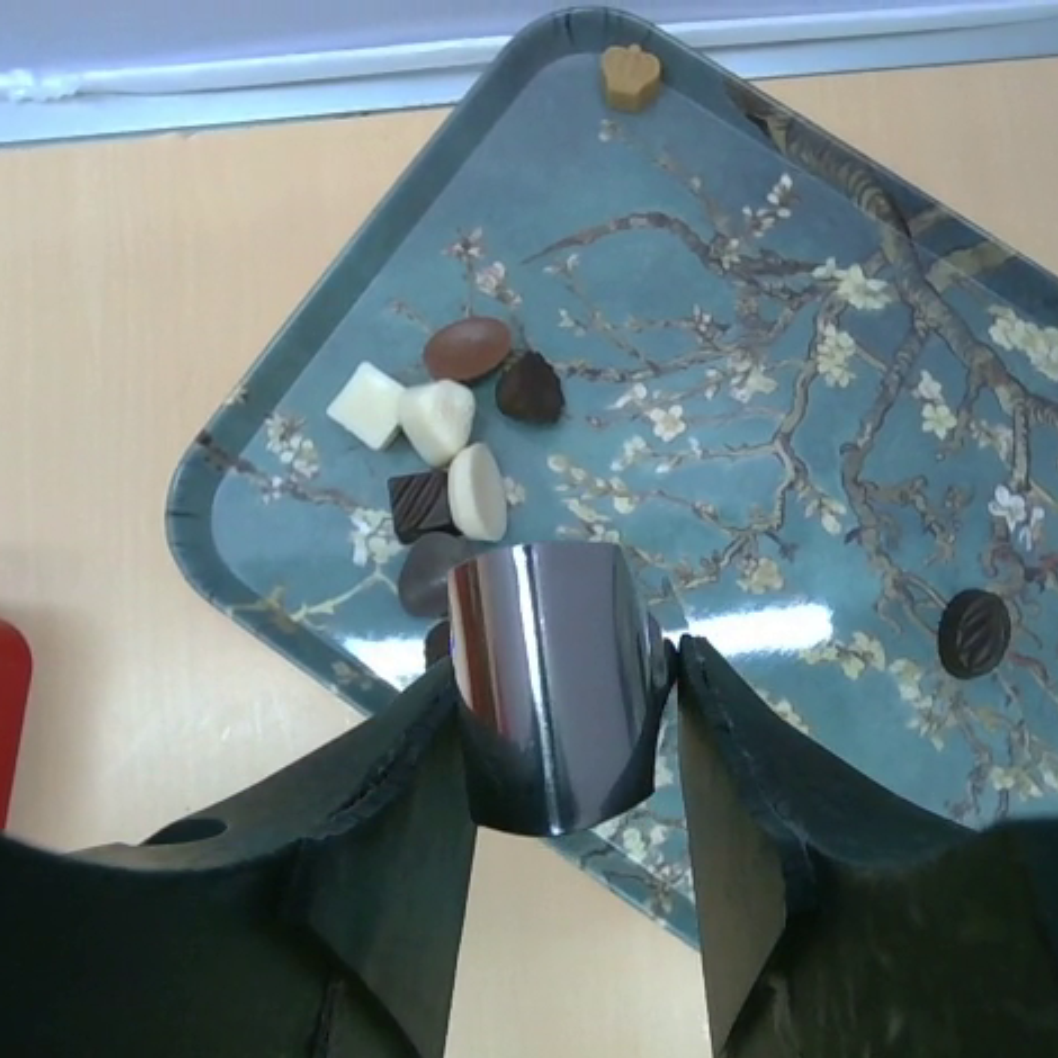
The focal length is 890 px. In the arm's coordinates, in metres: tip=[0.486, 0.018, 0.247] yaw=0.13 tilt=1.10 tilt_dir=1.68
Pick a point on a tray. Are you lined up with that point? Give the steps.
Tray: at (843, 422)
Spot straight below the gripper: (583, 661)
Error right in the image ≈ 0.105 m
Error up in the image ≈ 0.118 m
Image right, in the arm's axes = (cos(yaw), sin(yaw)) = (cos(0.13), sin(0.13)) = (0.992, 0.130)
Image up, in the arm's axes = (-sin(yaw), cos(yaw)) = (-0.130, 0.992)
Move = error right × image right + error up × image up = 0.105 × (0.992, 0.130) + 0.118 × (-0.130, 0.992) = (0.089, 0.131) m
Target = tip + move = (0.486, 0.018) + (0.089, 0.131) = (0.575, 0.149) m
Length of the move = √(0.089² + 0.131²) = 0.158 m
Lined up (within 0.02 m)? 0.158 ≥ 0.02, so no
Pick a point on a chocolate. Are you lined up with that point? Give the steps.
Chocolate: at (467, 350)
Spot straight below the gripper: (583, 661)
Error right in the image ≈ -0.049 m
Error up in the image ≈ 0.142 m
Image right, in the arm's axes = (cos(yaw), sin(yaw)) = (cos(0.13), sin(0.13)) = (0.992, 0.130)
Image up, in the arm's axes = (-sin(yaw), cos(yaw)) = (-0.130, 0.992)
Move = error right × image right + error up × image up = -0.049 × (0.992, 0.130) + 0.142 × (-0.130, 0.992) = (-0.067, 0.134) m
Target = tip + move = (0.486, 0.018) + (-0.067, 0.134) = (0.419, 0.152) m
Length of the move = √((-0.067)² + 0.134²) = 0.150 m
Lined up (within 0.02 m)? 0.150 ≥ 0.02, so no
